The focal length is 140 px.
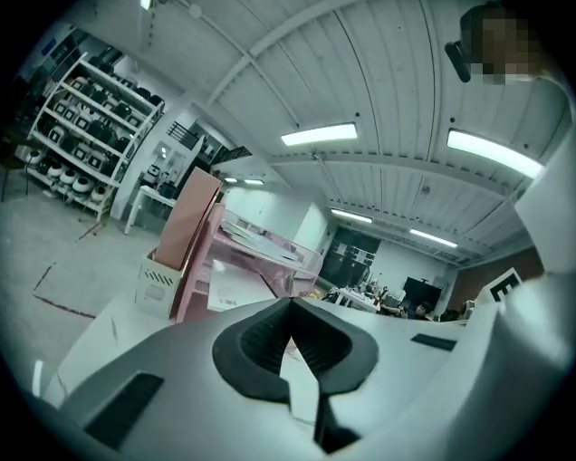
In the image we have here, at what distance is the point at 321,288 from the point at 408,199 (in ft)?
11.377

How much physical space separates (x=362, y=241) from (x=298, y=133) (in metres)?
3.656

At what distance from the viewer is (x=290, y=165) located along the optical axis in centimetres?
319.5

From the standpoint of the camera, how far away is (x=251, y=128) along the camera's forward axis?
247.3cm

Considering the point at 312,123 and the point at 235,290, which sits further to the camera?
the point at 312,123

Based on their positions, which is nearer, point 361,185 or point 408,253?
point 361,185

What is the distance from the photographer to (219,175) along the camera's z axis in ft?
15.192

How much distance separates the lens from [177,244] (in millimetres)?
219

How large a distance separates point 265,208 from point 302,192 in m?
1.306

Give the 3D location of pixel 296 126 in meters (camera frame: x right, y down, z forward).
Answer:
(0.141, -1.767, 1.979)

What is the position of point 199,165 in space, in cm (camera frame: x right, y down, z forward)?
(-287.9, -212.2, 375.8)

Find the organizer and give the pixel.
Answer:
(210, 272)

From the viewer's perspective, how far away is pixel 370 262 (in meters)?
3.783

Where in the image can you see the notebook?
(259, 239)

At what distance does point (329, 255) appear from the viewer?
4.326m

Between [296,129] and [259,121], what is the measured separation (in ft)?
2.600

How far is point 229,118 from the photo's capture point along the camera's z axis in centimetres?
225.0

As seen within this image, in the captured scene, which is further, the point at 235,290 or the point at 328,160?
the point at 328,160

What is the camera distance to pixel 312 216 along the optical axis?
3.779 metres
